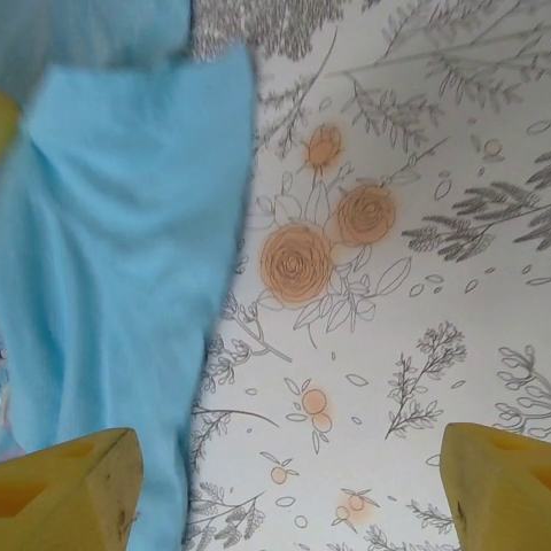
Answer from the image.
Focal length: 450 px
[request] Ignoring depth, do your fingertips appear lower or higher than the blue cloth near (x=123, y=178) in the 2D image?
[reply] The fingertips are lower in the 2D image.
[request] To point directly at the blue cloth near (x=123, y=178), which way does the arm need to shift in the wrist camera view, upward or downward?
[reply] It has to go up to point at the blue cloth near (x=123, y=178).
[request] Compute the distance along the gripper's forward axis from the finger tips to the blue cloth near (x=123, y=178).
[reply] Looks like 20.2 centimeters.
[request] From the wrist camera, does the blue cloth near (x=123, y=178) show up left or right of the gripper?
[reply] Should be left.
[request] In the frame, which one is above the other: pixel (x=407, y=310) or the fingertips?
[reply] In the frame, pixel (x=407, y=310) is above the fingertips.
